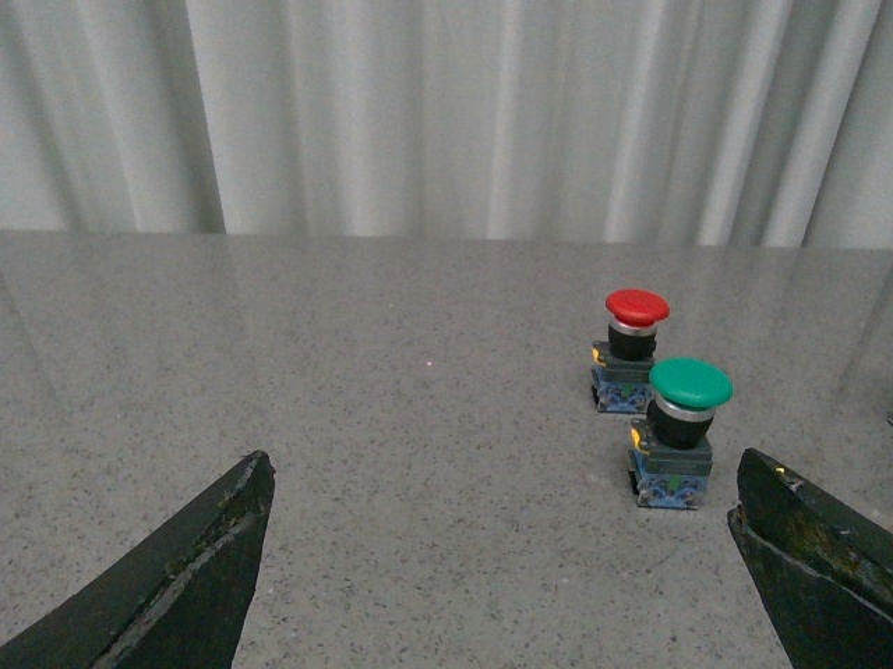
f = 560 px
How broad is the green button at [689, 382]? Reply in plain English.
Width-wise, the green button at [689, 382] comes in at 3.6 centimeters.
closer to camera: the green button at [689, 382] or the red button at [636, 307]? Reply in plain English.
The nearer to the camera, of the green button at [689, 382] and the red button at [636, 307], is the green button.
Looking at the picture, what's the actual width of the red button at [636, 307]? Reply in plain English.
Width-wise, the red button at [636, 307] comes in at 3.6 centimeters.
